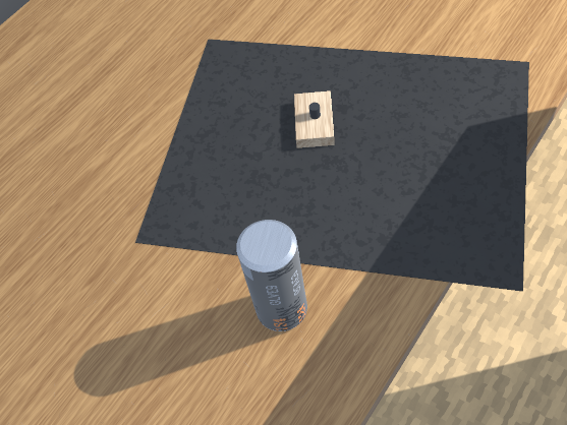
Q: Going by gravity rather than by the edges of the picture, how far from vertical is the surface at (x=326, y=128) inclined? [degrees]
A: 90°
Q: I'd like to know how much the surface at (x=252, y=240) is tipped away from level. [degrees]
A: 0°
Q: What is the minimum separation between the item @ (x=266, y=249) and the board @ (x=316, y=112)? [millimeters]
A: 185 millimetres
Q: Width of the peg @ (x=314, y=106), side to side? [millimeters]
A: 13 millimetres
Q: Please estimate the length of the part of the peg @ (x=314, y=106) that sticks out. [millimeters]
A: 15 millimetres
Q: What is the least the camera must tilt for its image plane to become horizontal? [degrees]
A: 34°
